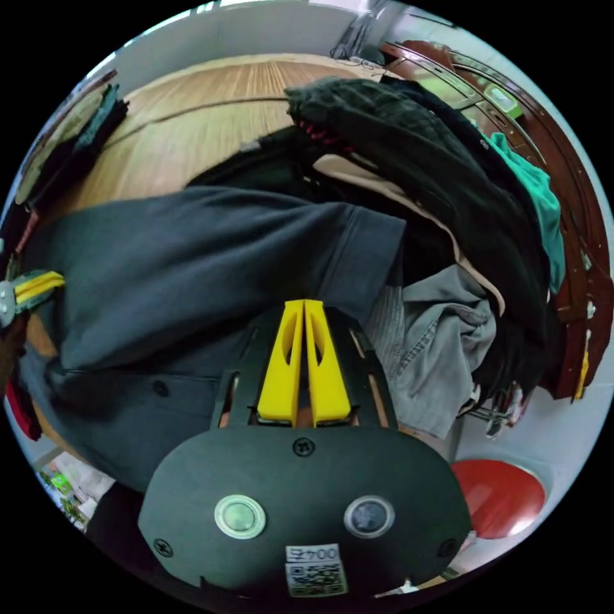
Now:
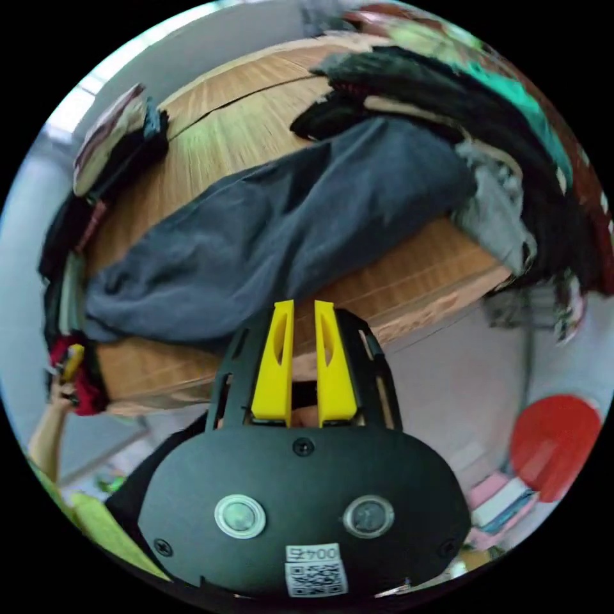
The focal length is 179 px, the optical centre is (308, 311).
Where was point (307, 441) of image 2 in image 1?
on the gripper
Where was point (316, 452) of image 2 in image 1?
on the gripper
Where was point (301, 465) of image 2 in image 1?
on the gripper
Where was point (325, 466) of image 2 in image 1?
on the gripper
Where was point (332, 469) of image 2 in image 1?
on the gripper
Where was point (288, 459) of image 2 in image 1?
on the gripper
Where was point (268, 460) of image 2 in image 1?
on the gripper
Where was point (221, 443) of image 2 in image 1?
on the gripper
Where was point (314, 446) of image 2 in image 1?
on the gripper
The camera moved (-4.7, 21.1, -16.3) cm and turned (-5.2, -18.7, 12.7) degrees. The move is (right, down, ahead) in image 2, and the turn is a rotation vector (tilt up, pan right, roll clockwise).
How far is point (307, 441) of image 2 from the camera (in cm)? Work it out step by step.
In image 1: it moves with the camera, so can't triangulate
Depth ≈ 4.7 cm
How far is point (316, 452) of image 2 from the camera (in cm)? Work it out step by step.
In image 1: it moves with the camera, so can't triangulate
Depth ≈ 4.3 cm
